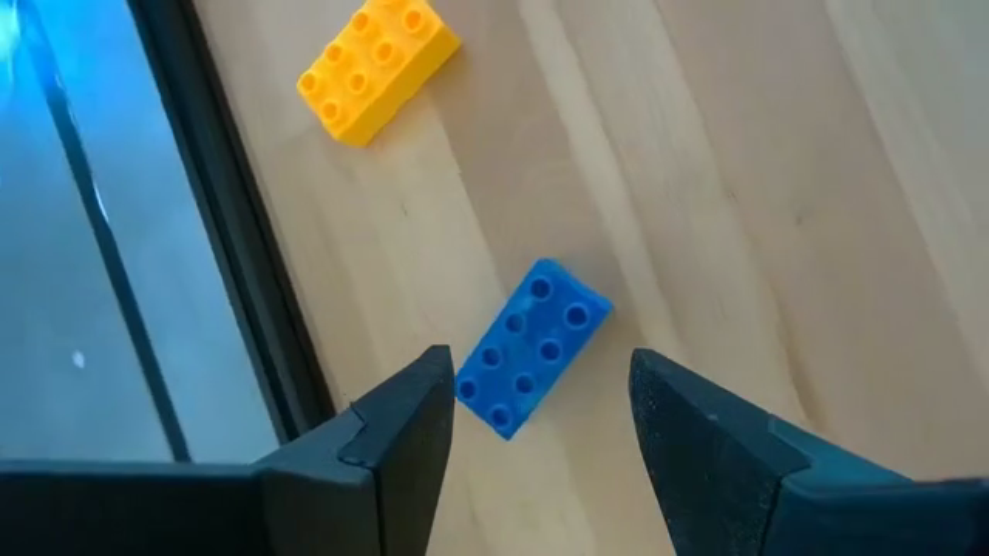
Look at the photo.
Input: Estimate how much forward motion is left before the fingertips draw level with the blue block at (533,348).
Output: 6.9 centimetres forward.
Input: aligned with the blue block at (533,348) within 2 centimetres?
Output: Nope.
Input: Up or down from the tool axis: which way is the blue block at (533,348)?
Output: Down.
